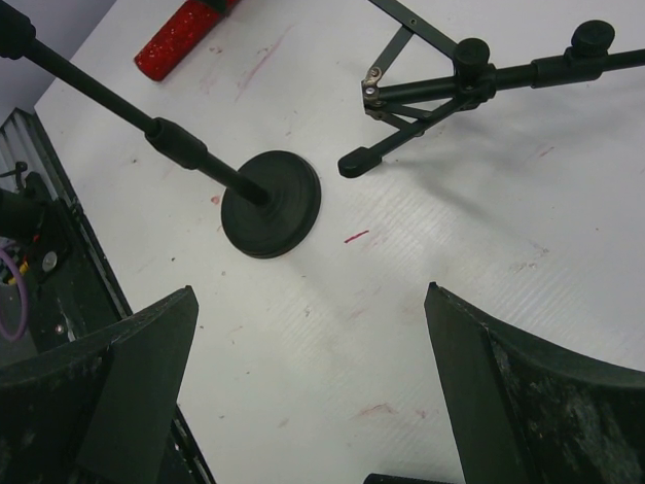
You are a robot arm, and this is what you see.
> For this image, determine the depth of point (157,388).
Roughly 4.5 inches.
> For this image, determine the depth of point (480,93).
Roughly 10.0 inches.
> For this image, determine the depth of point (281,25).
Roughly 18.8 inches.
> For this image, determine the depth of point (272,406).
Roughly 13.6 inches.
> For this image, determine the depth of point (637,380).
Roughly 2.5 inches.
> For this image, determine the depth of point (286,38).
Roughly 18.4 inches.
